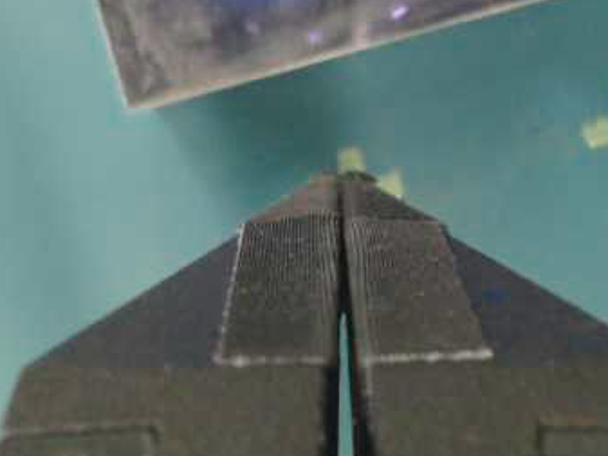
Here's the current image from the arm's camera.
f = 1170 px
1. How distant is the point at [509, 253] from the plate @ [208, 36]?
9 centimeters
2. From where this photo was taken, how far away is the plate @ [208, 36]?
27 centimeters
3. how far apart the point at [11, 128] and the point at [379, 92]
9 centimeters
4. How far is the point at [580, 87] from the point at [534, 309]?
19 centimeters
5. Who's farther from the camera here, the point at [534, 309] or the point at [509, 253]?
the point at [509, 253]
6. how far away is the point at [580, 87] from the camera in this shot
28 centimeters
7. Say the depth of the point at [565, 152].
28 centimeters
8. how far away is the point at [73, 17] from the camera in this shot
29 centimeters
